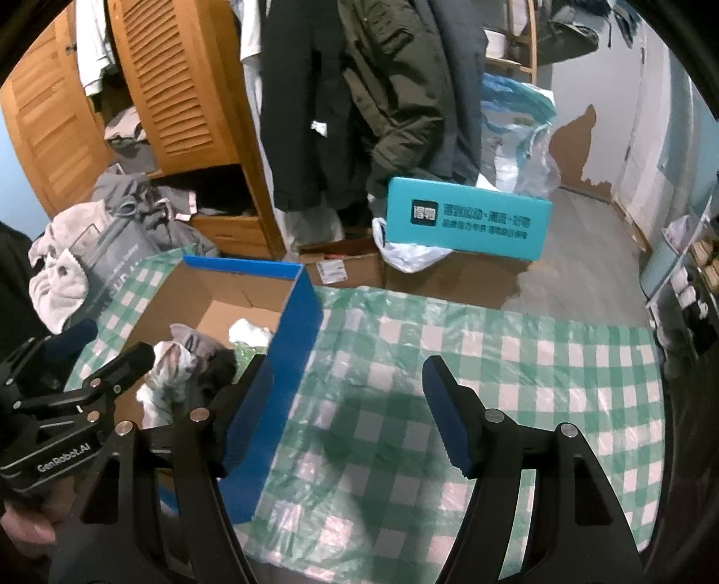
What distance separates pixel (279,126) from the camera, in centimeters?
Roughly 51.2 cm from the viewpoint.
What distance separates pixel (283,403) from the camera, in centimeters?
Roughly 29.7 cm from the viewpoint.
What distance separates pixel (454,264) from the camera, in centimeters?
Roughly 58.1 cm from the viewpoint.
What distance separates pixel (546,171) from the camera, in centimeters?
Roughly 44.4 cm from the viewpoint.
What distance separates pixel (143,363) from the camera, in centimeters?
Roughly 12.4 cm from the viewpoint.
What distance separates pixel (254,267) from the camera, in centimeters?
Roughly 34.7 cm from the viewpoint.
